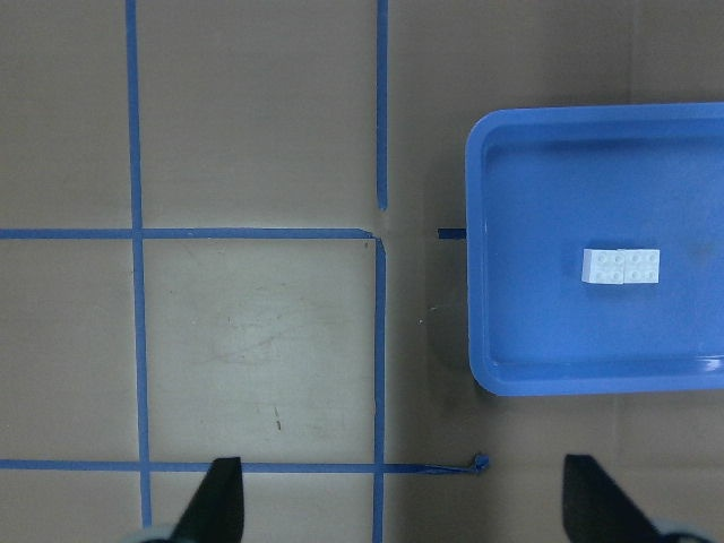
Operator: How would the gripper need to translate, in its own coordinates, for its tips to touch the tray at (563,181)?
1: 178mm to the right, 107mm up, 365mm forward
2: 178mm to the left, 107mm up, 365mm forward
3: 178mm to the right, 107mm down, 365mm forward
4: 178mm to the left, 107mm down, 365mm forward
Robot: 1
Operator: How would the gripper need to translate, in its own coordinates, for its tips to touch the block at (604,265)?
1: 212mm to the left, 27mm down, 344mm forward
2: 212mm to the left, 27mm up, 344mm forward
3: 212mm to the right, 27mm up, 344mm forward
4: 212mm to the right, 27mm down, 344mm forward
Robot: 3
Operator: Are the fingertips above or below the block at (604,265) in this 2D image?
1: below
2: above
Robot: 1
